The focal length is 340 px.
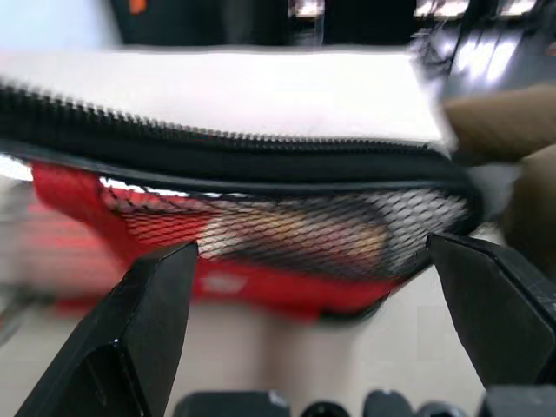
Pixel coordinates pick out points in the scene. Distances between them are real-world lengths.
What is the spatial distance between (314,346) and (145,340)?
13.5cm

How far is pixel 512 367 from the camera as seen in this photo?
67 mm

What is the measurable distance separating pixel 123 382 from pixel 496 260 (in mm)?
80

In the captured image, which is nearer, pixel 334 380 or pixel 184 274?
pixel 184 274

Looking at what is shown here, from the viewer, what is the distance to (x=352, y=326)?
19.3 cm

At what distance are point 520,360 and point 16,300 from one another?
0.811ft

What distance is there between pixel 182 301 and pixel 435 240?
0.250 ft

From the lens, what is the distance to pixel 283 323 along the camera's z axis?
19.2 centimetres

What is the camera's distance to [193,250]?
10.3 centimetres

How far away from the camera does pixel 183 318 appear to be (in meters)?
0.09

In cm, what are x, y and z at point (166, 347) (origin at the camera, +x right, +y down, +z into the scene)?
(-2.5, 3.1, 7.7)

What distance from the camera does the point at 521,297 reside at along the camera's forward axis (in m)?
0.07

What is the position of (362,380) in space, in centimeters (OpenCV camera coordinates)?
(4.3, 8.7, 17.3)

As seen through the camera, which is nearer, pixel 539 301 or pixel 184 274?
pixel 539 301

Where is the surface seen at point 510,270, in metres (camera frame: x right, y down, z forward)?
(0.049, 0.013, 0.071)

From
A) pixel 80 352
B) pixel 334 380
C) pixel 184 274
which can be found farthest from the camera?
pixel 334 380

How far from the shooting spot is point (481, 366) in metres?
0.08

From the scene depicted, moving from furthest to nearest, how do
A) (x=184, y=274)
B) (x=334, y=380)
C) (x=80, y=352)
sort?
1. (x=334, y=380)
2. (x=184, y=274)
3. (x=80, y=352)

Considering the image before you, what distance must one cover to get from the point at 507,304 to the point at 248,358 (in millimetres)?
139

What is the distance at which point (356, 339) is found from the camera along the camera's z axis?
18.8cm

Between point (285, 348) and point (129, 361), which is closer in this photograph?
point (129, 361)

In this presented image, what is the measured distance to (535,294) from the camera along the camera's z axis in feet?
0.21
